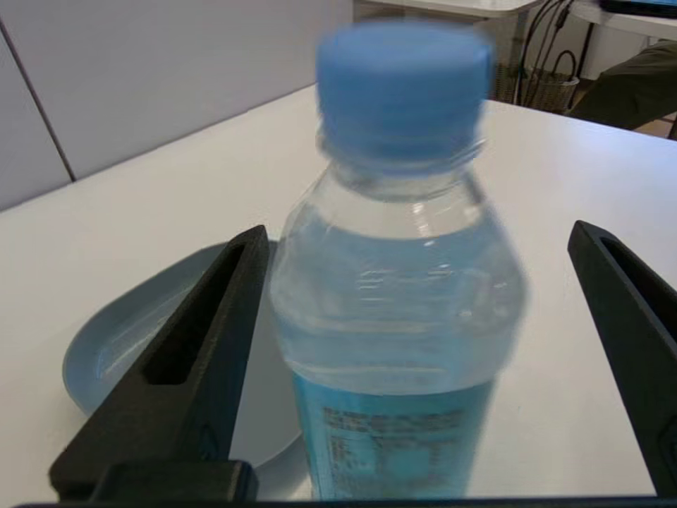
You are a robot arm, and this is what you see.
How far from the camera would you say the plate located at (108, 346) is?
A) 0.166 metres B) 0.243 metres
B
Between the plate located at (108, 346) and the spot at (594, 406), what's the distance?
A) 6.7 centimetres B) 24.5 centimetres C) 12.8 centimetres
B
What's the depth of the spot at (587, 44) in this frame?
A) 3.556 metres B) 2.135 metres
B
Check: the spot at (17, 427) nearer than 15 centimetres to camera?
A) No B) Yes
A
